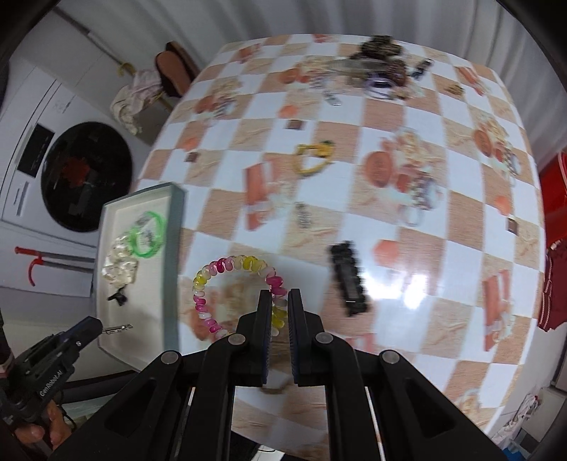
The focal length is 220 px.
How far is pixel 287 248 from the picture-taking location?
0.829ft

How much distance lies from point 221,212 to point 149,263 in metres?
0.151

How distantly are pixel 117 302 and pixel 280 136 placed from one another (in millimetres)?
385

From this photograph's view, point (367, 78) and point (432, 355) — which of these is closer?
point (432, 355)

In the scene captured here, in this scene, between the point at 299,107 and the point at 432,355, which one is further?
the point at 299,107

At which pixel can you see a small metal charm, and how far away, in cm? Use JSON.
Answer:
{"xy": [303, 215], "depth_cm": 25.5}

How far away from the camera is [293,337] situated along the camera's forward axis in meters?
0.080

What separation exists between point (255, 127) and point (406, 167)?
22.7 cm

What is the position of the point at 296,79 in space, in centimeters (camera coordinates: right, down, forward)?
(3.3, -28.8, 30.8)

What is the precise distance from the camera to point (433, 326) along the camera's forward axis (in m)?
0.184

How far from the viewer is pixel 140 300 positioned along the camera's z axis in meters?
0.298

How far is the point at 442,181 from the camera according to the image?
210 mm

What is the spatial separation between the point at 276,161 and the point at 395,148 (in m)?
0.163

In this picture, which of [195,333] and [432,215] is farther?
[195,333]

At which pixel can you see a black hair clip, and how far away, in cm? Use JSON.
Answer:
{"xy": [349, 280], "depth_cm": 21.8}

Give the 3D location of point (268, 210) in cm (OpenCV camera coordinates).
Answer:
(-1.1, -3.9, 26.9)

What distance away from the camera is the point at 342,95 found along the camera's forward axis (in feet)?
0.900

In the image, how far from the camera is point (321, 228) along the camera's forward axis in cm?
24.5

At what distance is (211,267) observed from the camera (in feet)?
0.443

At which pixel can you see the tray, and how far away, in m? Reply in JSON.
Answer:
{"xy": [106, 319], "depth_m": 0.316}
